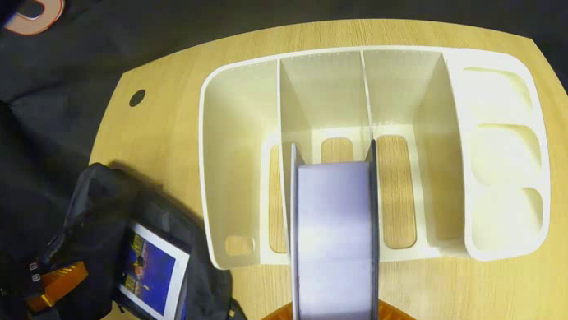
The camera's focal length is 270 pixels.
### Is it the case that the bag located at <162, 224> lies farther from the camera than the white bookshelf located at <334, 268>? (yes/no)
yes

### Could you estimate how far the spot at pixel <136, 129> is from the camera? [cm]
55 centimeters

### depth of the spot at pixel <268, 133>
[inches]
16 inches

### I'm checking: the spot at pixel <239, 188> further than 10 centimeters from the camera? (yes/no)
yes

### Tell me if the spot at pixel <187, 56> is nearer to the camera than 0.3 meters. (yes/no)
no

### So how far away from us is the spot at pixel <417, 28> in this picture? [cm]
42 centimeters

